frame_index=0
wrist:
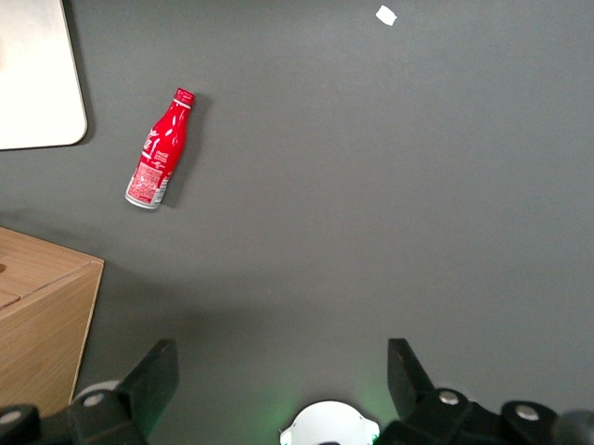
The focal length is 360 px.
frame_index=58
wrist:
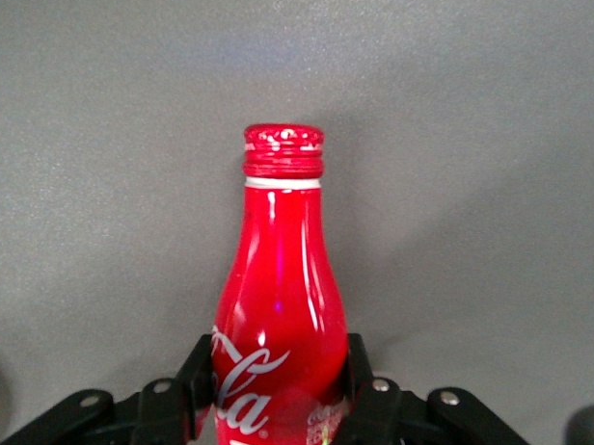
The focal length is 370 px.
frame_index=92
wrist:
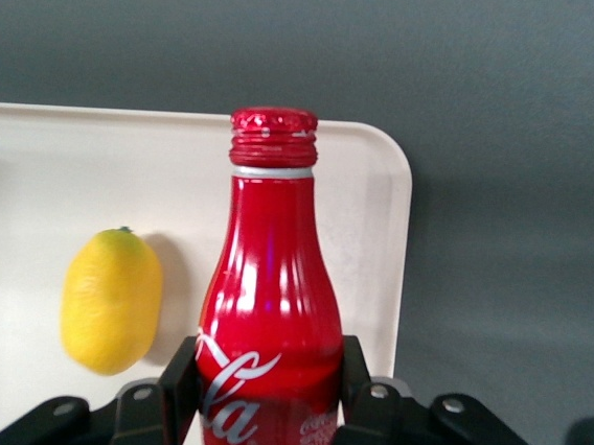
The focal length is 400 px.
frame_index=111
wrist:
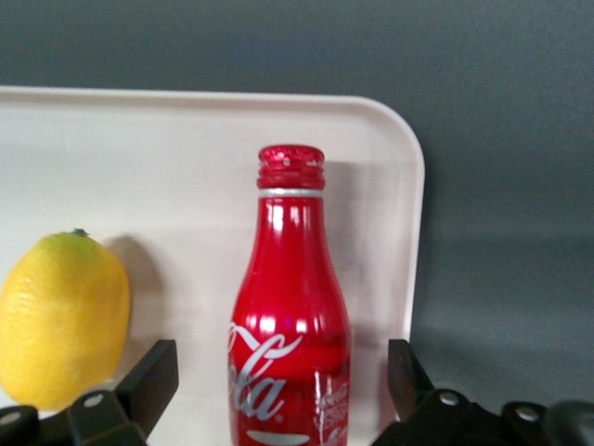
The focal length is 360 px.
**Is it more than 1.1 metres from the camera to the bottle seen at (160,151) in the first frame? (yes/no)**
no

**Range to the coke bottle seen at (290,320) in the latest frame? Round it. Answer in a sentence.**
The camera is 0.14 metres from the coke bottle seen at (290,320) in the latest frame.

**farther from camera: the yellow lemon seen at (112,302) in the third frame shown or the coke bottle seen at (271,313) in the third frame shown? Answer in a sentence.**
My answer is the yellow lemon.

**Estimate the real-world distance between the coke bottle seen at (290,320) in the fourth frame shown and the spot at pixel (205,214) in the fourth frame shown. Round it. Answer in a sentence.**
It's about 0.09 metres.

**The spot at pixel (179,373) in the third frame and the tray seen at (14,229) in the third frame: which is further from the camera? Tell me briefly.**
the tray seen at (14,229) in the third frame

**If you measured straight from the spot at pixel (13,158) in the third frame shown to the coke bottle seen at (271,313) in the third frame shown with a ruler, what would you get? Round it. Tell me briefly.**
About 0.25 metres, straight-line.

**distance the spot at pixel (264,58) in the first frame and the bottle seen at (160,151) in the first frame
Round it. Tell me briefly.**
Just about 0.21 metres.

